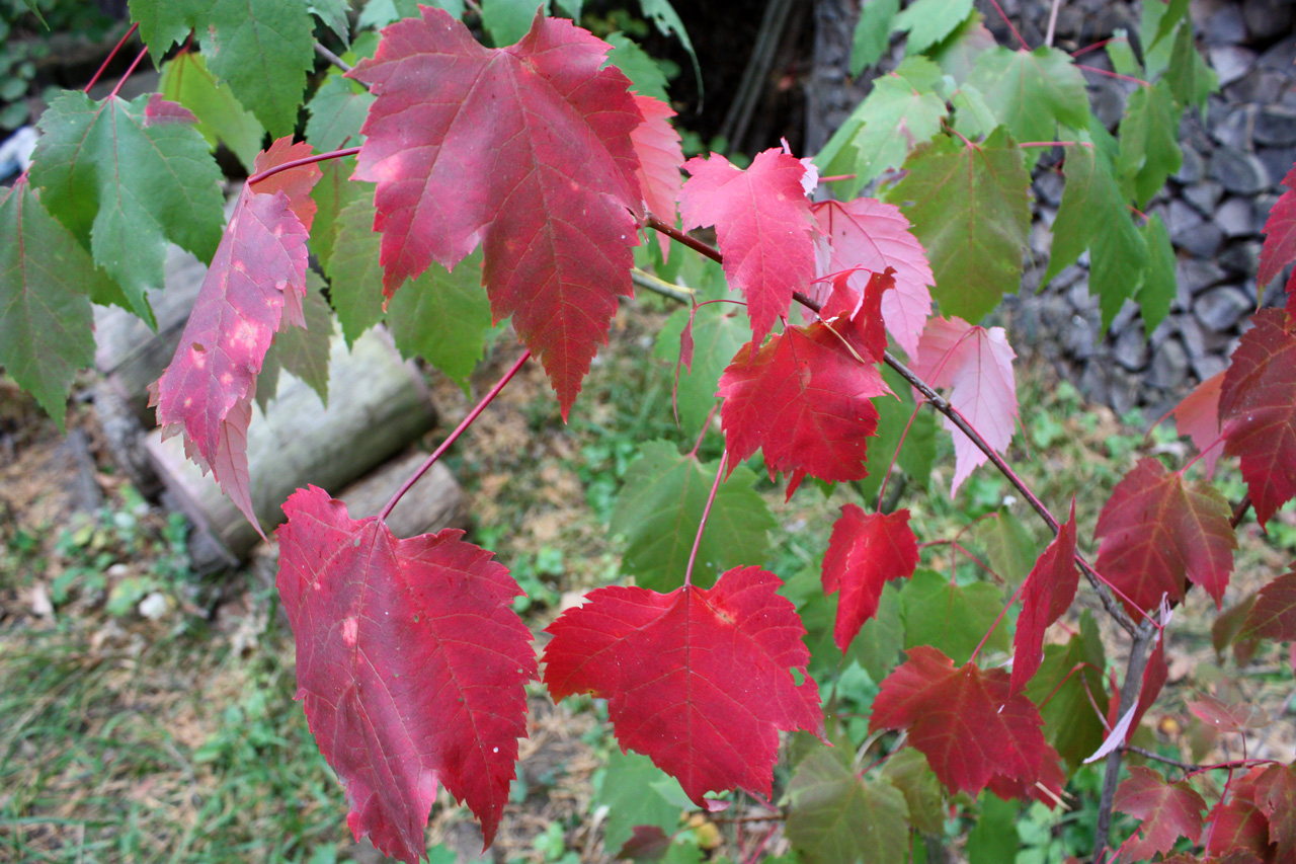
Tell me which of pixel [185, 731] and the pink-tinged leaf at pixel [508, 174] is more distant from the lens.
pixel [185, 731]
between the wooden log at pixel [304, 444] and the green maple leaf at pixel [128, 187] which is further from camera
wooden log
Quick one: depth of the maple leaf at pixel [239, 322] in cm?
23.4
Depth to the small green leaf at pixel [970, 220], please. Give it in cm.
33.7
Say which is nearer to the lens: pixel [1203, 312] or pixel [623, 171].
pixel [623, 171]
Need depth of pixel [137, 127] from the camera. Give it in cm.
31.3
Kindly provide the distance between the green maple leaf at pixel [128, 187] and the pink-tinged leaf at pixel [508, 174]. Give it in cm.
16.9
